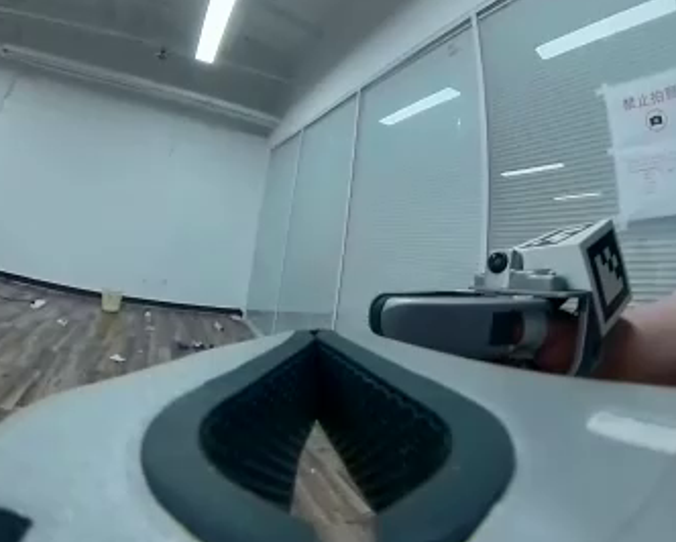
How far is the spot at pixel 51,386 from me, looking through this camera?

Maybe 143 centimeters.

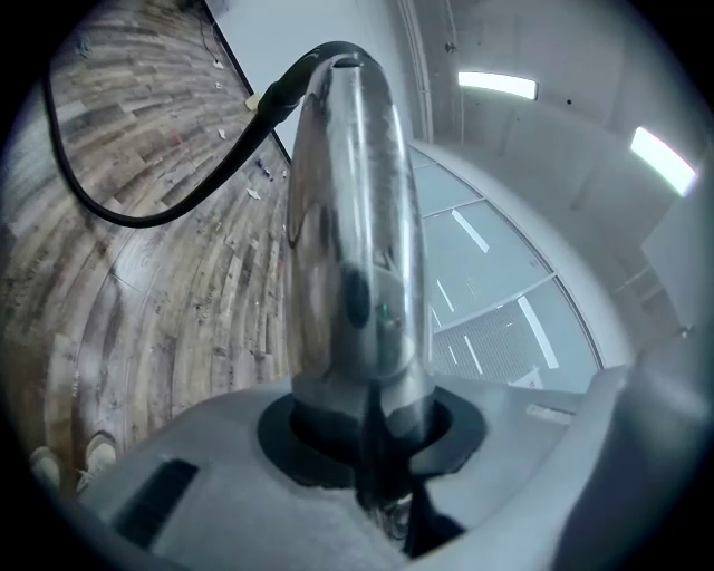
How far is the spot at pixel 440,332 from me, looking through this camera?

Maybe 110 centimeters.

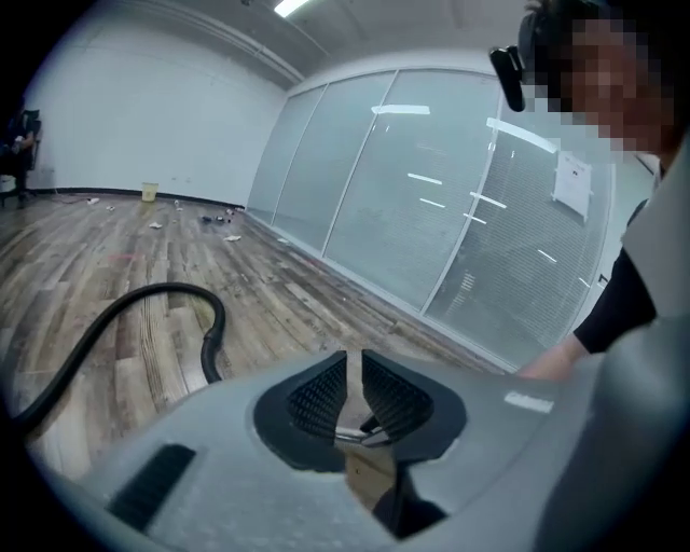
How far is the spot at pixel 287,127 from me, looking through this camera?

Maybe 195 centimeters.

